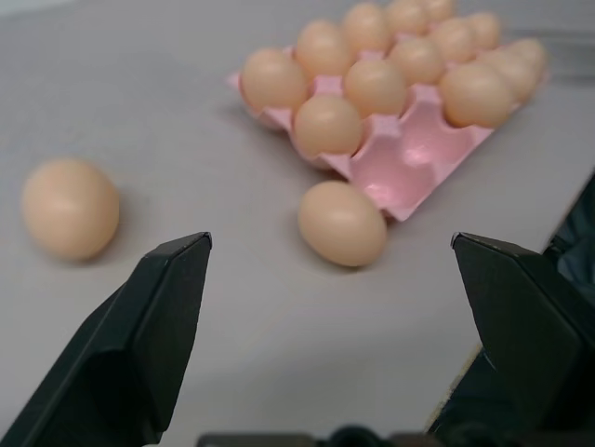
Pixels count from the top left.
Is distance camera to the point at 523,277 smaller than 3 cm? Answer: No.
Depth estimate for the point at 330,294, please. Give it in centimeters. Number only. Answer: 18.5
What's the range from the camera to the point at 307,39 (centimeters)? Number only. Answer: 23.6
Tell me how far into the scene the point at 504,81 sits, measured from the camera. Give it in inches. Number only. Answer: 9.0
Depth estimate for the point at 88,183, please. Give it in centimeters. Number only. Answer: 16.2
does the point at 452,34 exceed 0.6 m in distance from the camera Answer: No.
